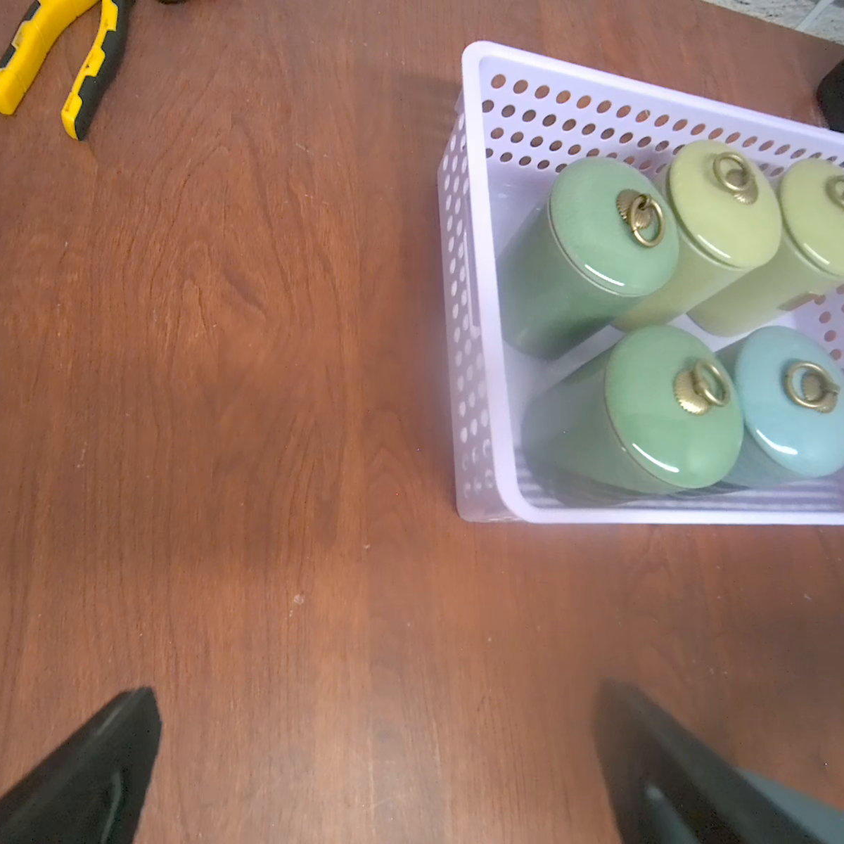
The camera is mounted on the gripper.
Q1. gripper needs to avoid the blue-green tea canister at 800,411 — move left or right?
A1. left

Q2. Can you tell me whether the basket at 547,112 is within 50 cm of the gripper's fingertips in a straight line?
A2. Yep.

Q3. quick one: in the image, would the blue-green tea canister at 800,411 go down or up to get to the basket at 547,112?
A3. up

